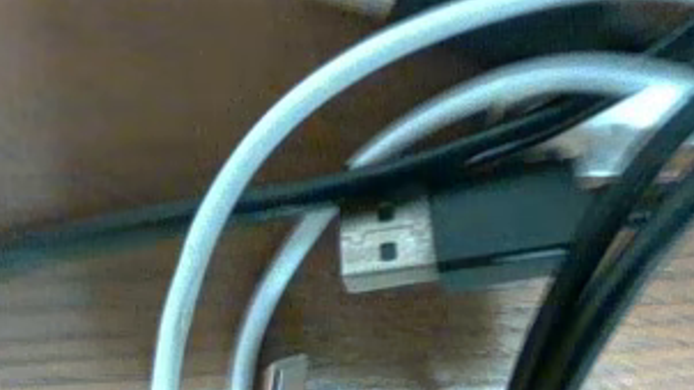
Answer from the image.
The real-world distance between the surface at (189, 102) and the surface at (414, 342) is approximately 46 millimeters.
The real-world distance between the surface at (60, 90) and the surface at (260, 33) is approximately 26 millimeters.
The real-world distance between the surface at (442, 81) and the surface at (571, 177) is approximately 22 millimeters.
